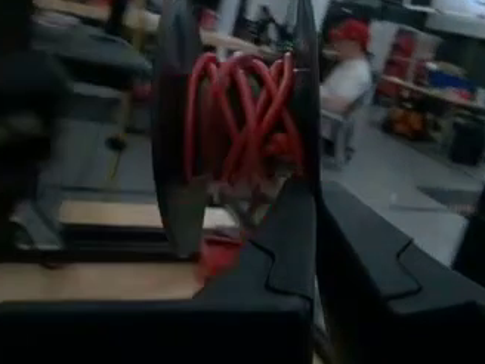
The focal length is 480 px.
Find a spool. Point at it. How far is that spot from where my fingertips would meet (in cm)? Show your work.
Where the fingertips would meet: at (313, 199), depth ≈ 10.9 cm
Spool: at (185, 176), depth ≈ 12.1 cm
Forward = object depth − fingertip depth = 12.1 − 10.9 = 1.2 cm
Right of the fingertips ≈ -3.1 cm
Down from the fingertips ≈ -0.4 cm
Straight-line distance = √(forward² + right² + down²) = √(1.2² + (-3.1)² + (-0.4)²) = 3.3 cm
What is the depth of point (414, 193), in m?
4.026
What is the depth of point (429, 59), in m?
5.326
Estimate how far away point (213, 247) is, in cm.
67.0
